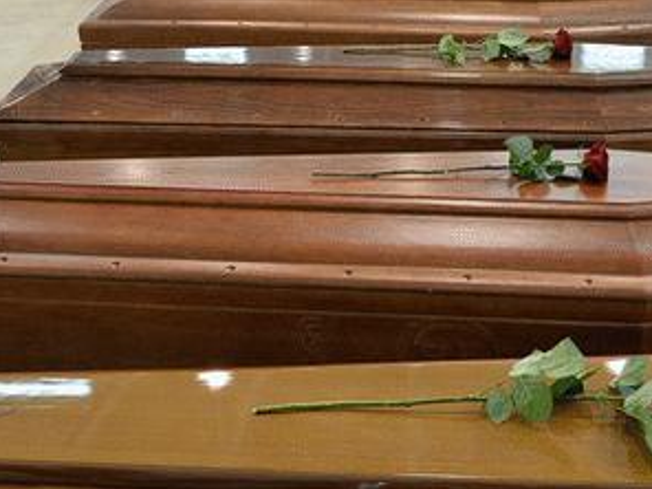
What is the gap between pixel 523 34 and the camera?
8.21ft

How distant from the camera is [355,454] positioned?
1175 mm

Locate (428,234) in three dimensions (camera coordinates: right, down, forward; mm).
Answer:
(141, -14, 1640)

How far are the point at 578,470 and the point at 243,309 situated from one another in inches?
24.6

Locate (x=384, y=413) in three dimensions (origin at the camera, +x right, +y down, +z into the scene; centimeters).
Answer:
(6, 17, 124)

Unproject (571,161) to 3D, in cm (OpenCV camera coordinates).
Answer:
(38, -13, 181)

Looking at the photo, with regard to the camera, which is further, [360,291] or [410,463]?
[360,291]

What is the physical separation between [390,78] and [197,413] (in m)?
1.17

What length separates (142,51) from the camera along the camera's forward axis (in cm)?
250

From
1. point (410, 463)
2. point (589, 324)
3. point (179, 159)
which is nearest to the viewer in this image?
point (410, 463)

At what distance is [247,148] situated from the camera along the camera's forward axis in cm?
218

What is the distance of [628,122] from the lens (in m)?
2.11

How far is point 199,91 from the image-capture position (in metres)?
2.30

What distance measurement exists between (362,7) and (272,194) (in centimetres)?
116

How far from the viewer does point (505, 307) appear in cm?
155

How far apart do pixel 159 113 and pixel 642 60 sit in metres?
0.95

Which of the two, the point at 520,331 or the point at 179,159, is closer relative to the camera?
the point at 520,331

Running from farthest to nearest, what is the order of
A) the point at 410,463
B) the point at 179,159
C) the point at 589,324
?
the point at 179,159 → the point at 589,324 → the point at 410,463

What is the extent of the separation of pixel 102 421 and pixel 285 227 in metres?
0.50

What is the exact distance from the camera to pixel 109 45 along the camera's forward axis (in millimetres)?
2780

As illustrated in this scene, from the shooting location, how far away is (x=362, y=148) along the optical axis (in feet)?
7.01

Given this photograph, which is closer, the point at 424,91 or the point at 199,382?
the point at 199,382

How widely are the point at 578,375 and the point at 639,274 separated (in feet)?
1.21
